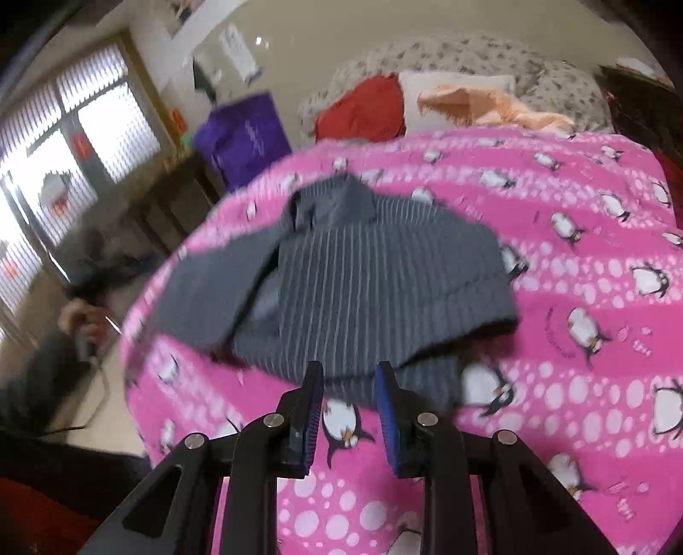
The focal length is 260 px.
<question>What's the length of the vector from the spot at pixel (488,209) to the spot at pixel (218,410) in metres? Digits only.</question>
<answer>0.389</answer>
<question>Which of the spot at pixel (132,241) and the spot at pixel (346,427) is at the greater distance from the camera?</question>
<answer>spot at pixel (132,241)</answer>
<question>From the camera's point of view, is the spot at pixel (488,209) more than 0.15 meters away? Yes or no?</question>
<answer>yes</answer>
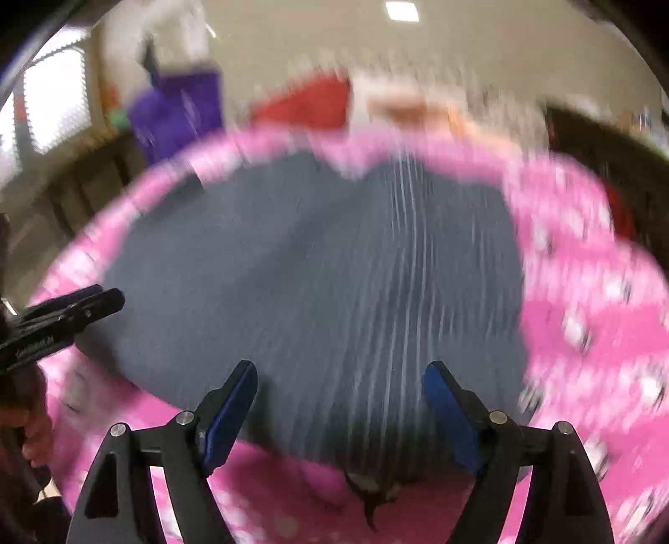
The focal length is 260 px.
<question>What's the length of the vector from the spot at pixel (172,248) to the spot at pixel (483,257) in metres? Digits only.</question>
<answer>0.306</answer>
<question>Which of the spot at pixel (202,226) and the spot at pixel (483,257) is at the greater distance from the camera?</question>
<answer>spot at pixel (202,226)</answer>
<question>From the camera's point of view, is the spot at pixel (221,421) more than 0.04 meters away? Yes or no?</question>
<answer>yes</answer>
